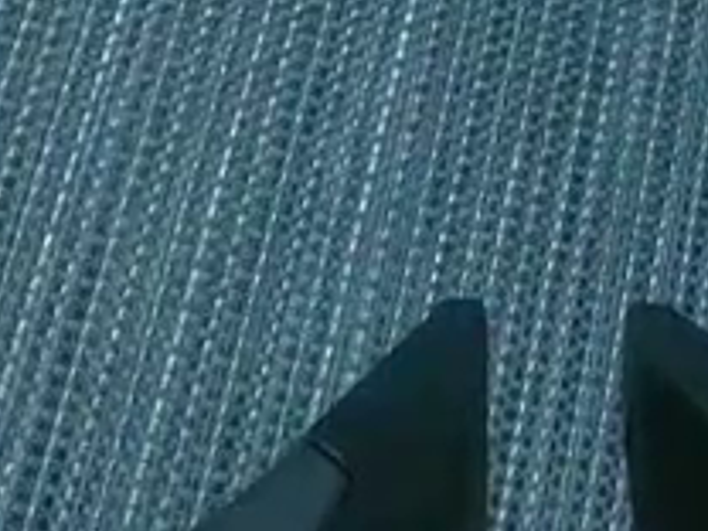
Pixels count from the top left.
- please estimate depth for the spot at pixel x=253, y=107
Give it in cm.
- Approximately 29.0 centimetres
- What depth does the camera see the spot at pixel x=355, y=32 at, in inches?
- Approximately 11.6 inches
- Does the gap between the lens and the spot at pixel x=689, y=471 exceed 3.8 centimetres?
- Yep
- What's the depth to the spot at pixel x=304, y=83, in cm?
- Approximately 29.2 centimetres
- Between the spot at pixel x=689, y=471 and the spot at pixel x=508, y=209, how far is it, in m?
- Approximately 0.216 metres
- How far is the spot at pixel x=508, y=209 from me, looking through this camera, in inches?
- Approximately 11.6 inches
